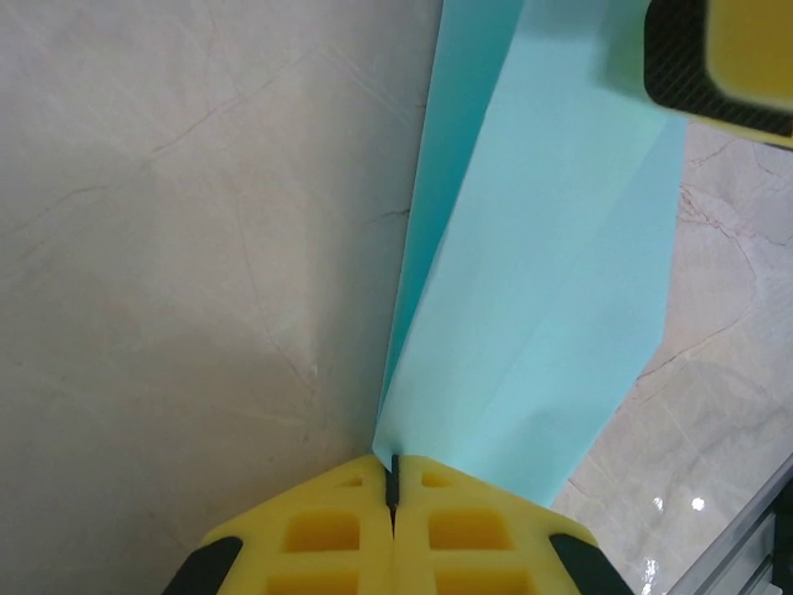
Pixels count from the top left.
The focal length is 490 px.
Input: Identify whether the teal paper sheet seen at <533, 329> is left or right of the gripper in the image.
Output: The answer is right.
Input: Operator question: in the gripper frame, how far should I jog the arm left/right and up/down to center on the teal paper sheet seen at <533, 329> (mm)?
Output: Go 30 millimeters right and 21 millimeters up.
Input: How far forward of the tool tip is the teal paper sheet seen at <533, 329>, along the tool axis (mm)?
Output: Roughly 23 millimeters ahead of the tips.
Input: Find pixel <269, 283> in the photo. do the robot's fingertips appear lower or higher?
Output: The robot's fingertips are lower in the photo.
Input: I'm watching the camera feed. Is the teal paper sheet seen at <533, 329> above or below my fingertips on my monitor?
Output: In the picture, the teal paper sheet seen at <533, 329> is above the fingertips.
